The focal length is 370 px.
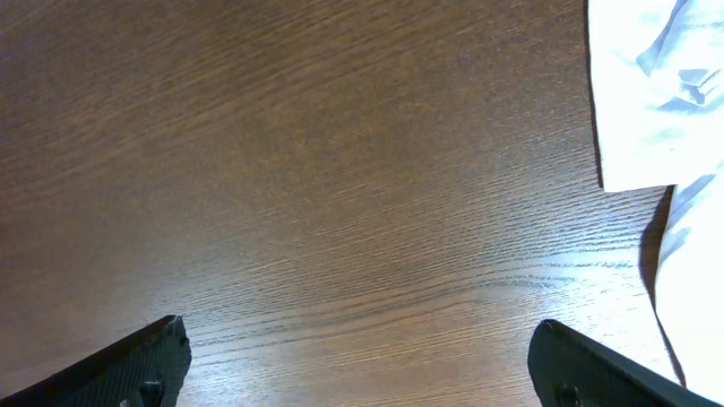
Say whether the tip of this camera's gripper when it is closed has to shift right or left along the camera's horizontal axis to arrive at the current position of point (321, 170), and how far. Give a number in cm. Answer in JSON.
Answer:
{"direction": "left", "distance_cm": 2.4}

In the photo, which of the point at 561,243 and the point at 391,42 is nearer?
the point at 391,42

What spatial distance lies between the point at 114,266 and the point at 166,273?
4.7 centimetres

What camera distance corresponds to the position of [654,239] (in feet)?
0.735

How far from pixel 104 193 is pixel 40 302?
13.2 centimetres

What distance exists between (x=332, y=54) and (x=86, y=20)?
16.3cm

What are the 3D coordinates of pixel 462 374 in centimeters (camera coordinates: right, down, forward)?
(7.7, 12.9, 27.2)

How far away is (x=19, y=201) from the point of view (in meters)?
0.284

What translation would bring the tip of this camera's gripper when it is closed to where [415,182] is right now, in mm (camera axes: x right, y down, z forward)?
(37, -47, 140)

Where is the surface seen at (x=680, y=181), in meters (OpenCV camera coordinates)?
(0.185, -0.012, 0.209)

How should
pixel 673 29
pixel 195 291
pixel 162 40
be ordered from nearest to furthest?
pixel 673 29 → pixel 162 40 → pixel 195 291

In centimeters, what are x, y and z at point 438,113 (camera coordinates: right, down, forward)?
(4.8, -5.3, 22.0)

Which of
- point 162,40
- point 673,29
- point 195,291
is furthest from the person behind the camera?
point 195,291

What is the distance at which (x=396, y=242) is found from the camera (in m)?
0.248

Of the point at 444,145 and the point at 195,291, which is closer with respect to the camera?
the point at 444,145

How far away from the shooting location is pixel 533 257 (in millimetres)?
238

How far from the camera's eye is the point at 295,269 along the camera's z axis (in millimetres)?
265

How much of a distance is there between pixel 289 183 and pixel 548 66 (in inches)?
6.75

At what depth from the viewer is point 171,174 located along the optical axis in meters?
0.258

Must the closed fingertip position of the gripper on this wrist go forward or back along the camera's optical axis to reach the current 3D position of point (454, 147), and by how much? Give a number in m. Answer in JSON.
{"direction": "forward", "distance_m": 0.130}

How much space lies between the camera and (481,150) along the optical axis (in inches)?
8.78

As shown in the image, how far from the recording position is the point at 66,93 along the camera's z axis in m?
0.252

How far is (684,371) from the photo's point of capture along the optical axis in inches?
9.59

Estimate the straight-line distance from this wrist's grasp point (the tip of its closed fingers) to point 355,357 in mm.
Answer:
204

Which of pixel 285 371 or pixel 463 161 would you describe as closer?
pixel 463 161

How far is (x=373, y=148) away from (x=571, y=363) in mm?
173

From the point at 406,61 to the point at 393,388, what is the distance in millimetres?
238
